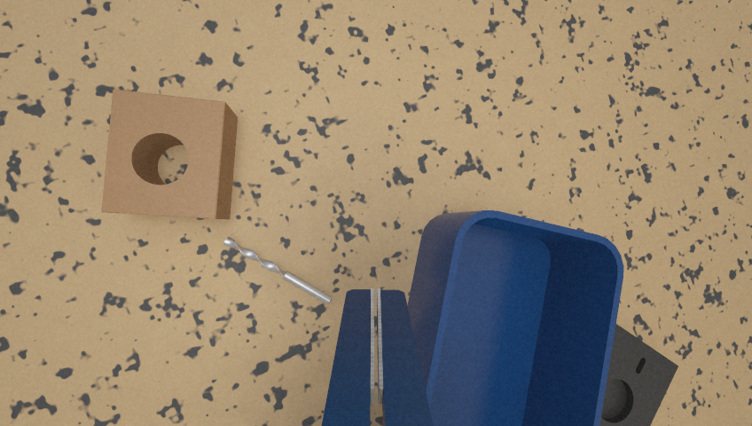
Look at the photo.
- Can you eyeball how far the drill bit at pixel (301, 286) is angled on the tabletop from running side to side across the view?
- about 32 degrees
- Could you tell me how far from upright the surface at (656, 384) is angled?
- about 90 degrees
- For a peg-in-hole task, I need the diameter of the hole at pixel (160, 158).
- about 2.7 centimeters
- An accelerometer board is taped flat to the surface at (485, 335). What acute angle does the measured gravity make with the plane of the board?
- about 90 degrees
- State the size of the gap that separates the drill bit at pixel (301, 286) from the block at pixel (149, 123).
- about 1.0 centimeters
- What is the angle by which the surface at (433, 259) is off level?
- about 90 degrees
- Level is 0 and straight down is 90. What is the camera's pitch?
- about 81 degrees
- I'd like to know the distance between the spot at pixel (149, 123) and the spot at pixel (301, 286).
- about 11.7 centimeters
